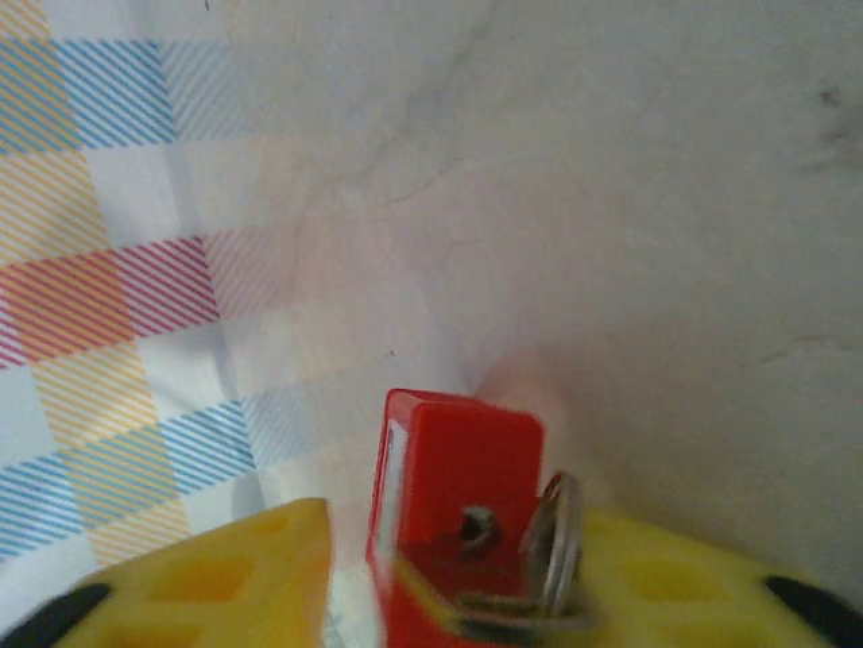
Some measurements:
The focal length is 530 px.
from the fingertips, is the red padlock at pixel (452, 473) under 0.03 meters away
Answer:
yes
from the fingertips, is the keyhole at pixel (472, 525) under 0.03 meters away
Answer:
yes
